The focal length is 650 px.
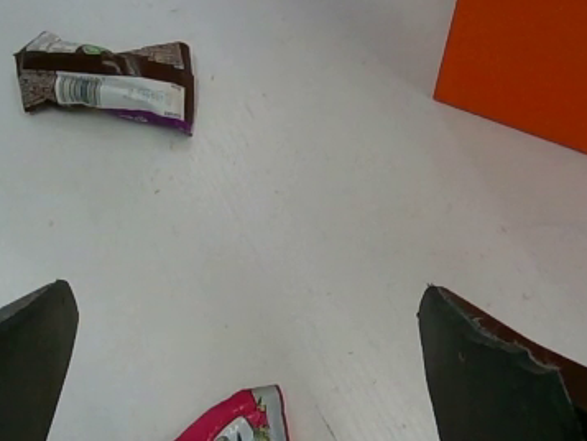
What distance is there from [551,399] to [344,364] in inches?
10.20

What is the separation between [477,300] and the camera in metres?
0.35

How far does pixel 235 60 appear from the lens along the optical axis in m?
0.43

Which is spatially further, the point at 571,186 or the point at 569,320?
the point at 571,186

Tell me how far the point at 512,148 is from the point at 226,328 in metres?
0.20

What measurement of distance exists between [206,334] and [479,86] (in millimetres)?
215

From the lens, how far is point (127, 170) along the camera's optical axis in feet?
1.29

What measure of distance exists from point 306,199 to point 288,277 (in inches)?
1.96

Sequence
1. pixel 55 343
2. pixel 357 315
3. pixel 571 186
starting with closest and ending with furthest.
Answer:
pixel 55 343 → pixel 357 315 → pixel 571 186

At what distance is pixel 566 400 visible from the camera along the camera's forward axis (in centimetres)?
8.2

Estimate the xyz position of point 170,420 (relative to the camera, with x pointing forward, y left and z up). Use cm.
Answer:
(32.6, 6.3, -10.2)

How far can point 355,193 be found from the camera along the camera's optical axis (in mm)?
383

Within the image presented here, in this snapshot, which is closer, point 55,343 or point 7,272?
point 55,343

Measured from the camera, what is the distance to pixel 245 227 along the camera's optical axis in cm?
37.5

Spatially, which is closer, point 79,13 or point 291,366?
point 291,366

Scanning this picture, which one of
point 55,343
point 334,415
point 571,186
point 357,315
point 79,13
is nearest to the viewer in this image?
point 55,343

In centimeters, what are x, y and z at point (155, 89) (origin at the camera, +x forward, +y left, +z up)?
(38.9, 8.4, 7.9)

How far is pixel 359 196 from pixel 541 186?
0.352 ft

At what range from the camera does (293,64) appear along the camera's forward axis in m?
0.43

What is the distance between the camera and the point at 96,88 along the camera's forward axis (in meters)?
0.39

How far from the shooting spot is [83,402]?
331 millimetres

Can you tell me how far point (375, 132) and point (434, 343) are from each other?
0.902ft

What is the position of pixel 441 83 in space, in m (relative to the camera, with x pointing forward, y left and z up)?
(0.396, -0.090, 0.084)
